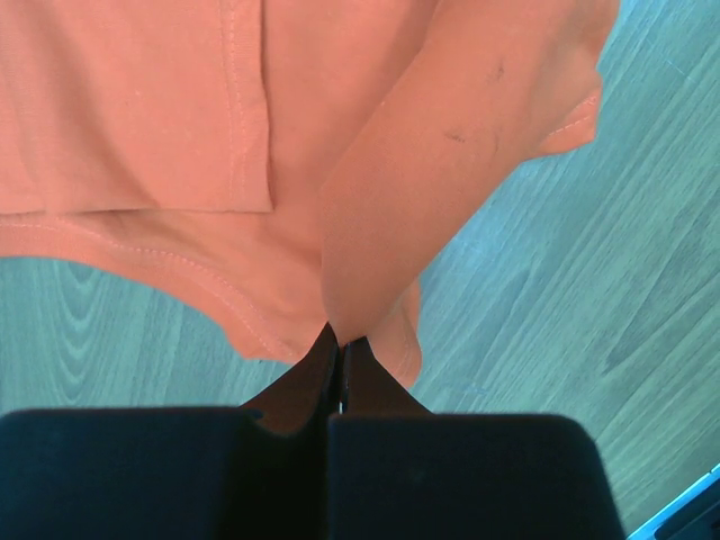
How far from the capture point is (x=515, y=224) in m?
0.21

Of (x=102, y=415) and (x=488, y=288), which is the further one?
(x=488, y=288)

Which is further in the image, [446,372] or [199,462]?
[446,372]

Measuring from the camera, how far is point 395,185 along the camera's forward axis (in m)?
0.15

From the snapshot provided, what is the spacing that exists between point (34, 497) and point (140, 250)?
0.21 metres

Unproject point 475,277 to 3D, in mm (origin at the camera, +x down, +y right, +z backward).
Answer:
(0, 56, -220)

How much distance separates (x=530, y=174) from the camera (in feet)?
0.64

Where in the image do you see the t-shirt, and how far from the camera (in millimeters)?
(170, 113), 191 millimeters

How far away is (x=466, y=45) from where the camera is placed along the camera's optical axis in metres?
0.14

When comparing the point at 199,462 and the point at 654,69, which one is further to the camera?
the point at 654,69

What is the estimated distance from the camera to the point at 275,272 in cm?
22.2

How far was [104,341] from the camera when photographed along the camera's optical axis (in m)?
0.26

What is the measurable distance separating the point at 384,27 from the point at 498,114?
0.06m

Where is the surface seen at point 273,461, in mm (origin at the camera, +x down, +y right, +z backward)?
(20, -10, -47)

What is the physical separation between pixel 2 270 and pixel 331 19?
218 millimetres

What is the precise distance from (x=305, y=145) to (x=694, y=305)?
0.21 meters

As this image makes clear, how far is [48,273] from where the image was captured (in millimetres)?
236

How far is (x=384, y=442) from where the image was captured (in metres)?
0.03
